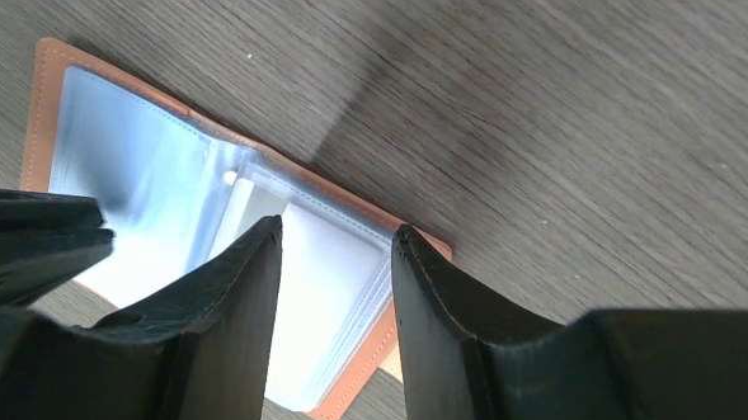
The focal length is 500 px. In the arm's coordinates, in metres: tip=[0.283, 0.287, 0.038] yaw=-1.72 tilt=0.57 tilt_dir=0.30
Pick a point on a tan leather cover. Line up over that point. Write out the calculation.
Tan leather cover: at (55, 56)
Going straight down, the gripper lands at: (347, 210)
Error right in the picture: about -0.106 m
Error up in the picture: about 0.046 m
Picture right, in the arm's axes = (cos(yaw), sin(yaw)) = (cos(-1.72), sin(-1.72)) = (-0.149, -0.989)
Picture up, in the arm's axes = (-sin(yaw), cos(yaw)) = (0.989, -0.149)
Move = error right * picture right + error up * picture up = -0.106 * (-0.149, -0.989) + 0.046 * (0.989, -0.149) = (0.061, 0.098) m
New position = tip + move = (0.283, 0.287) + (0.061, 0.098) = (0.344, 0.385) m
Distance to move = sqrt(0.061^2 + 0.098^2) = 0.115 m
Lined up before the move (within 0.02 m)? 0.115 >= 0.02, so no
